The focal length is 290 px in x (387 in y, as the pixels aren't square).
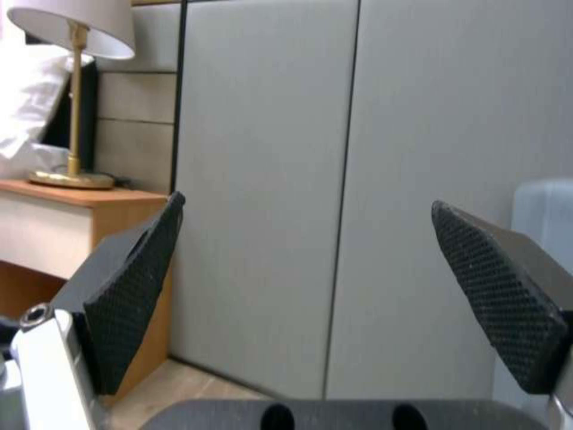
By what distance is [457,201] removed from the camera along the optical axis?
68.5 cm

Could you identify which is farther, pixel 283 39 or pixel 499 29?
pixel 283 39

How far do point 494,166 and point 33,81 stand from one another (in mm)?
1370

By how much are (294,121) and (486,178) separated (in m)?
0.486

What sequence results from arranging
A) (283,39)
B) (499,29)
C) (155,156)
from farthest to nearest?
(155,156)
(283,39)
(499,29)

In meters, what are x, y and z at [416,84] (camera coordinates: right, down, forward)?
(0.318, -0.244, 0.710)

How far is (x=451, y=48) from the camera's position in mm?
678

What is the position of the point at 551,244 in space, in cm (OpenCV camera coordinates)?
(45.9, 3.5, 49.9)

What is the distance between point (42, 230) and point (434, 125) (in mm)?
1002

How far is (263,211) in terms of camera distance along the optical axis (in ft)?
2.863

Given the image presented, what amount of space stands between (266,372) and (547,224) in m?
0.730

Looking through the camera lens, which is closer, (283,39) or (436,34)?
(436,34)

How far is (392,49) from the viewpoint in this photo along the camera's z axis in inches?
28.63

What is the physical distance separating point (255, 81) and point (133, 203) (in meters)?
0.436

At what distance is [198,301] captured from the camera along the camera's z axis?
967 mm

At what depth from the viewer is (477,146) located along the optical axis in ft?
2.181

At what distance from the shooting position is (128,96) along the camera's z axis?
103.4 centimetres

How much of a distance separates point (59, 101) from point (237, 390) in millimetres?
989

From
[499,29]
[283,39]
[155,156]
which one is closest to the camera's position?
[499,29]

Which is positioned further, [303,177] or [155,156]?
[155,156]

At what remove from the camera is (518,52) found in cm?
62.8

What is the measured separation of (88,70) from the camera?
3.405 feet

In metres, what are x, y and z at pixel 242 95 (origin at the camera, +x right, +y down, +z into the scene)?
(-0.135, -0.276, 0.884)
